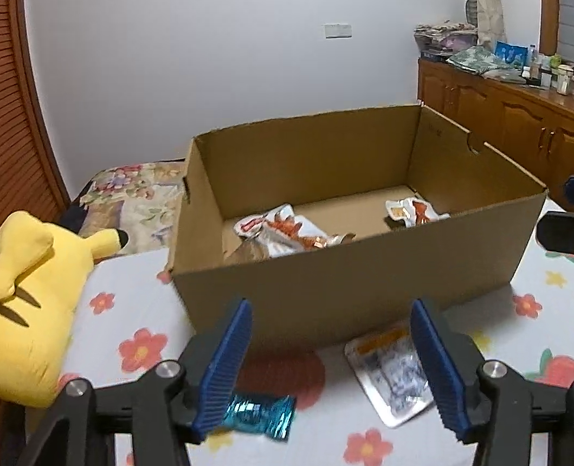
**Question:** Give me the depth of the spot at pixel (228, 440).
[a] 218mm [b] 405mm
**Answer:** [a] 218mm

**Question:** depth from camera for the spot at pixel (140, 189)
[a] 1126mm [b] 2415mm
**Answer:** [a] 1126mm

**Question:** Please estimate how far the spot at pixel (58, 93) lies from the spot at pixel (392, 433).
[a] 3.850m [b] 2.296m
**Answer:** [b] 2.296m

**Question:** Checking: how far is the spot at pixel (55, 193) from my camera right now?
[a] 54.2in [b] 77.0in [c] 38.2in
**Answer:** [c] 38.2in

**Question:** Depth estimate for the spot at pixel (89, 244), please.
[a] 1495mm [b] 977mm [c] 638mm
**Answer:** [c] 638mm

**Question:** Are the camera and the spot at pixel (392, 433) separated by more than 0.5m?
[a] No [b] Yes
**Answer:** [a] No

